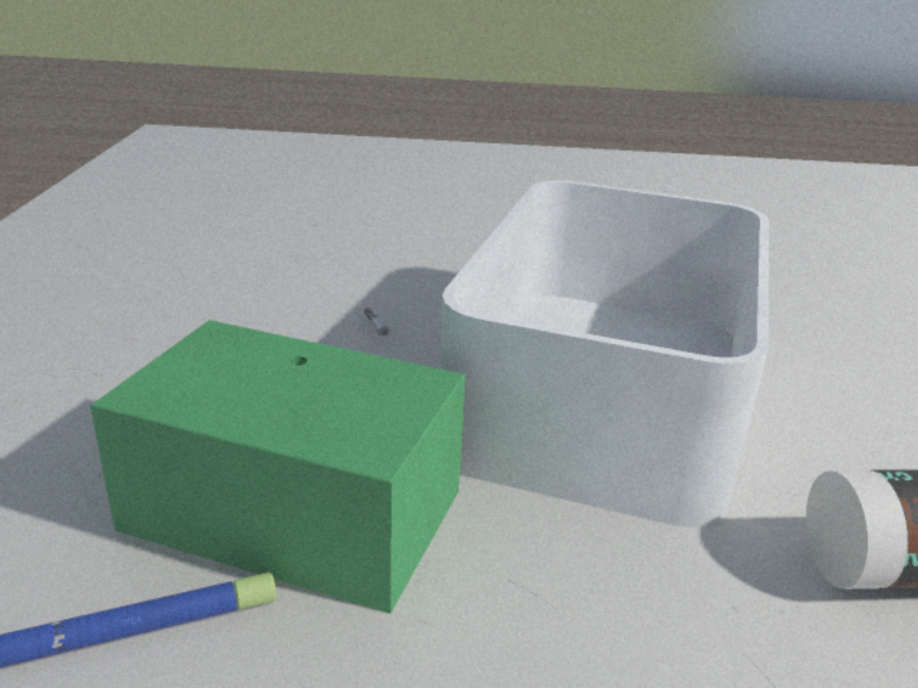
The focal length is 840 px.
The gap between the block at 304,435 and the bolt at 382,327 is 4.6 in.
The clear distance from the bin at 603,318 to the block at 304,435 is 0.5 in.
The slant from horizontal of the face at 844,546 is 90 deg.
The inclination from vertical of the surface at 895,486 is 85 deg.
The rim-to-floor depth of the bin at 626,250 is 3.0 in.
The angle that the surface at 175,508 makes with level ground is 90 deg.
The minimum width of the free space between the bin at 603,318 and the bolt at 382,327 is 2.4 in.
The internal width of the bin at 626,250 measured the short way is 4.9 in.
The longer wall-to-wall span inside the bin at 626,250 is 7.5 in.
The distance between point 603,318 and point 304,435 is 10.4 in.
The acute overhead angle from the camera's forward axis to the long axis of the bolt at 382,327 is 27 deg.
